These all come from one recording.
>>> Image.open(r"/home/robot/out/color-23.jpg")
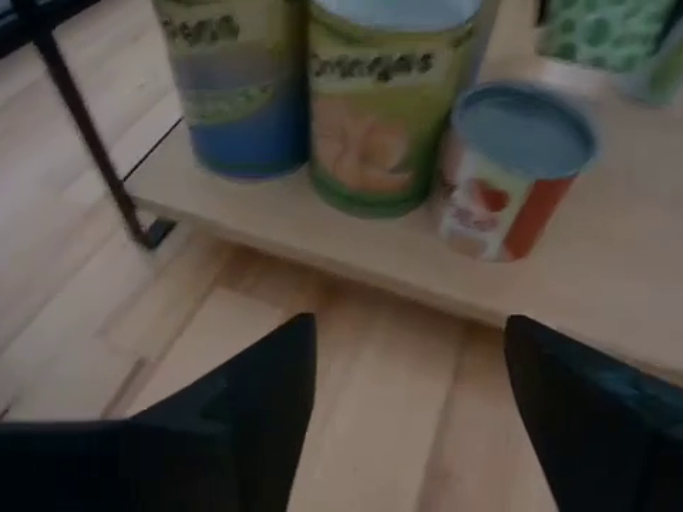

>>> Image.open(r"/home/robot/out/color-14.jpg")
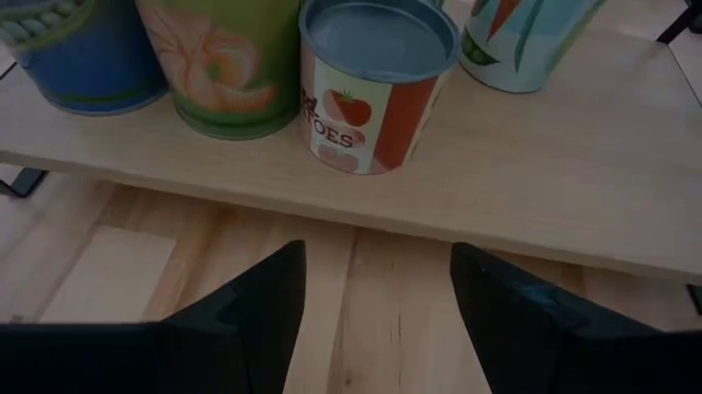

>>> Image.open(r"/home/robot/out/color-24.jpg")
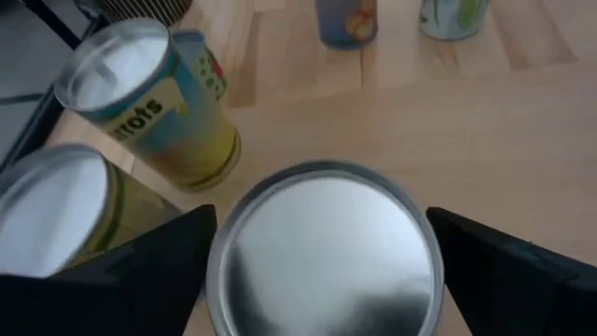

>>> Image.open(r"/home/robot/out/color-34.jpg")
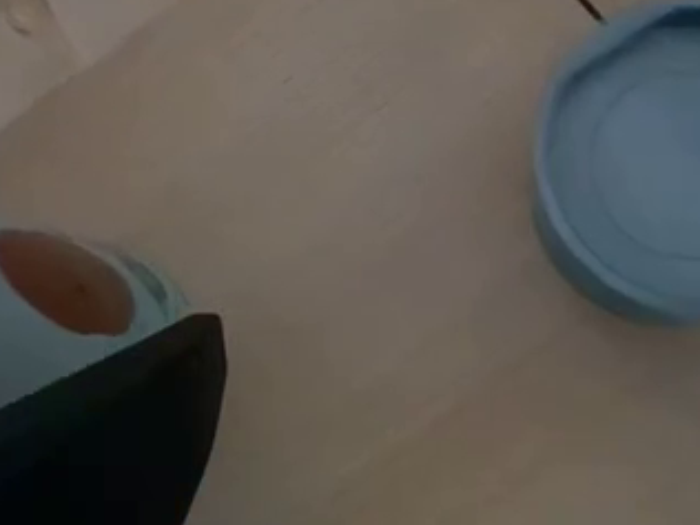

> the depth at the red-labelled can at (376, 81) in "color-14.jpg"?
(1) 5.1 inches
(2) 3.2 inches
(1)
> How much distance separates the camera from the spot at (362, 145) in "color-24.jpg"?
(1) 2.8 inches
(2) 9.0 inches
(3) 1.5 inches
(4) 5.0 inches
(2)
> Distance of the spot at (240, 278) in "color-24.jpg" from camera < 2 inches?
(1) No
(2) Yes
(1)
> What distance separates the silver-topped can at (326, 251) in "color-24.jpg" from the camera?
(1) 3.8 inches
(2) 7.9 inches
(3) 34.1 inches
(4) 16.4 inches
(1)
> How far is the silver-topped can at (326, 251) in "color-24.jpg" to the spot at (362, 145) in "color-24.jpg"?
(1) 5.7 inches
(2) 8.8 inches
(1)
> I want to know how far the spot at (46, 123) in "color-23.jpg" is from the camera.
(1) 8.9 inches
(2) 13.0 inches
(2)
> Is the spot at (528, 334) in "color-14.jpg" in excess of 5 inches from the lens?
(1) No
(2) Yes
(1)
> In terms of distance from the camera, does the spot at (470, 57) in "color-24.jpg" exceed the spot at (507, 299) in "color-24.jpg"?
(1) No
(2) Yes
(2)
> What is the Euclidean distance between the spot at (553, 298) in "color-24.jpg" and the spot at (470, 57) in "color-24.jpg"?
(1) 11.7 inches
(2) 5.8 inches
(1)
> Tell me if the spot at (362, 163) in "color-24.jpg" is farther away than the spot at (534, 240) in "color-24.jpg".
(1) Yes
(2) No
(1)
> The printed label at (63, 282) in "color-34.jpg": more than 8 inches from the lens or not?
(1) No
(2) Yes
(1)
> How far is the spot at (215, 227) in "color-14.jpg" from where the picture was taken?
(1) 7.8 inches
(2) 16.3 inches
(1)
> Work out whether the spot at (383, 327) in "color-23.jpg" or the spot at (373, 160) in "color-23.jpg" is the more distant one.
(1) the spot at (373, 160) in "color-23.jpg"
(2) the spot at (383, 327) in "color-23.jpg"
(2)
